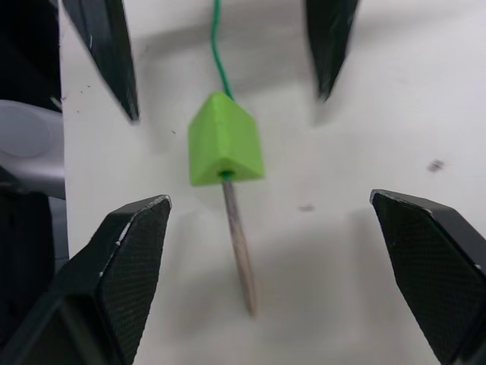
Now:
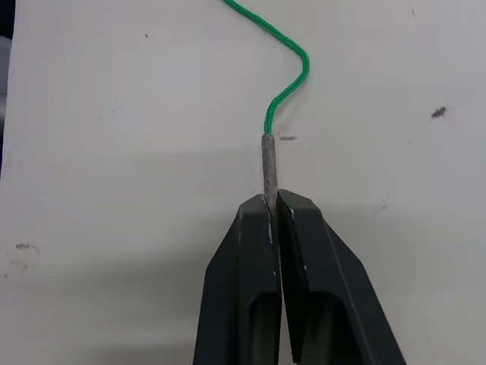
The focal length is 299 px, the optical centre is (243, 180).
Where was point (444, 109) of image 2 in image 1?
[441, 162]
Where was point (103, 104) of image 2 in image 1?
[146, 196]
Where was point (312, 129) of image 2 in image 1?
[326, 197]
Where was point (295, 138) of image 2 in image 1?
[312, 206]
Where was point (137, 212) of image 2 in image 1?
[188, 289]
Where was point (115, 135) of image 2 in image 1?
hidden
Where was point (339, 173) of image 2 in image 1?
[354, 233]
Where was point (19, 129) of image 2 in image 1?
[81, 227]
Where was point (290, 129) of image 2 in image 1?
[307, 199]
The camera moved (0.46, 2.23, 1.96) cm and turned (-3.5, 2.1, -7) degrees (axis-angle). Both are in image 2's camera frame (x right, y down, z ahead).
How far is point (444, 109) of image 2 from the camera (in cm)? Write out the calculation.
Match in image 1: (441, 162)
Lens distortion: small
Corrected for the turn = (441, 162) rotated by (3.5, -2.1, 7) degrees = (428, 167)
Parallax in y = 167 - 109 = 58 px
Pixels from centre = 167 - 180 = -13 px
Depth = (focal length * move down - pixels from centre * move ahead) / parallax = (299 * 2.23 - (-13) * 1.96) / 58 = (666.77 - (-25.48)) / 58 = 692.25 / 58 = 11.9 cm
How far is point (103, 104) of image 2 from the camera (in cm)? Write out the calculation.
Match in image 1: (146, 196)
Lens distortion: small
Corrected for the turn = (146, 196) rotated by (3.5, -2.1, 7) degrees = (134, 165)
Parallax in y = 165 - 104 = 61 px
Pixels from centre = 165 - 180 = -15 px
Depth = (focal length * move down - pixels from centre * move ahead) / parallax = (299 * 2.23 - (-15) * 1.96) / 61 = (666.77 - (-29.4)) / 61 = 696.17 / 61 = 11.4 cm
